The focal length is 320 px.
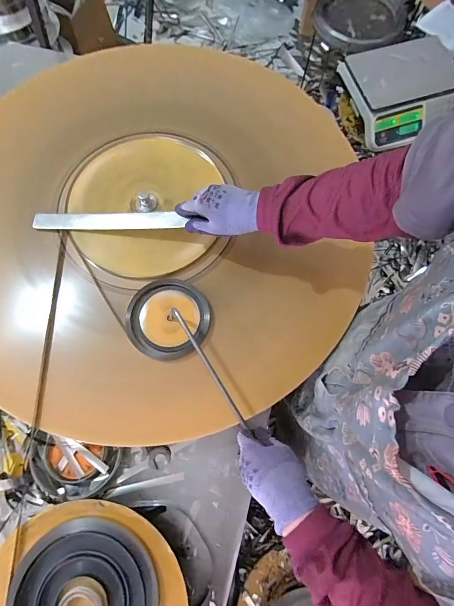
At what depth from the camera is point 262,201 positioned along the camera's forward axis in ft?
1.520

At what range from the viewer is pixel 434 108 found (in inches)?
41.62

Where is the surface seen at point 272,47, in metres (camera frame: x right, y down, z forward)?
(0.250, -1.411, 1.870)

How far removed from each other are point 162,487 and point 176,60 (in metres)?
0.831

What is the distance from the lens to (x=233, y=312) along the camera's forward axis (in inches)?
21.80

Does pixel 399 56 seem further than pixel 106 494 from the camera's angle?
Yes

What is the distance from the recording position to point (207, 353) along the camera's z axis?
52.7 cm

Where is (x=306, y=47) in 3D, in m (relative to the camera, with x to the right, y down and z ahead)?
(0.441, -1.428, 1.895)

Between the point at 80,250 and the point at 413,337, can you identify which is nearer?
the point at 413,337

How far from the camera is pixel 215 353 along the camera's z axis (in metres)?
0.530

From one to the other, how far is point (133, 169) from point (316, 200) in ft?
1.178

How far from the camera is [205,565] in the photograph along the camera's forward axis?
0.479 m

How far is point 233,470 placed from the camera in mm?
516

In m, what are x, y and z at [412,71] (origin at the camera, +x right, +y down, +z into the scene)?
(0.567, -0.704, 1.031)

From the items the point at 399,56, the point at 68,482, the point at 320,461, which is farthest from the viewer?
the point at 399,56

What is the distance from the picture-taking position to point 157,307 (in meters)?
0.547

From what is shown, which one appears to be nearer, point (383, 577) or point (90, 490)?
point (383, 577)

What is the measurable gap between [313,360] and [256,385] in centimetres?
10.4

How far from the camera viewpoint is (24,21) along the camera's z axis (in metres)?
1.163

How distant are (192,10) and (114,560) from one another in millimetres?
2617

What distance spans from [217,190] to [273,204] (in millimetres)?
90

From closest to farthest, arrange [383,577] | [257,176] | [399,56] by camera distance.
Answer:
[383,577], [257,176], [399,56]

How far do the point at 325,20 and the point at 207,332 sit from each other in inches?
55.50
